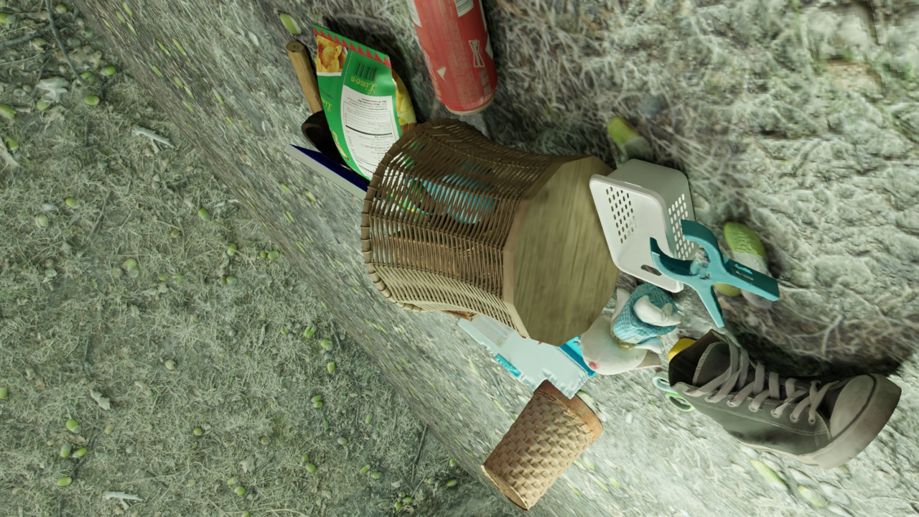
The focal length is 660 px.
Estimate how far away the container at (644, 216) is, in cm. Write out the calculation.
Edge pixels: (645, 161), (645, 281)
Actual span ≈ 11.5 cm
Apparent span = 281 − 161 = 120 px
Depth = focal length × actual span / apparent span = 660 × 11.5 / 120 = 63.2 cm
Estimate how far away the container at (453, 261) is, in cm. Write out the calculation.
Edge pixels: (374, 269), (512, 269)
Actual span ≈ 20.2 cm
Apparent span = 512 − 374 = 138 px
Depth = focal length × actual span / apparent span = 660 × 20.2 / 138 = 96.6 cm
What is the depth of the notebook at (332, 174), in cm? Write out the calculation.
Edge pixels: (288, 145), (366, 194)
Actual span ≈ 15.0 cm
Apparent span = √((366 − 288)² + (194 − 145)²) = 92 px
Depth = focal length × actual span / apparent span = 660 × 15.0 / 92 = 107.6 cm
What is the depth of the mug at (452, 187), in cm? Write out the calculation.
Edge pixels: (402, 157), (493, 187)
Actual span ≈ 12.3 cm
Apparent span = √((493 − 402)² + (187 − 157)²) = 96 px
Depth = focal length × actual span / apparent span = 660 × 12.3 / 96 = 84.6 cm
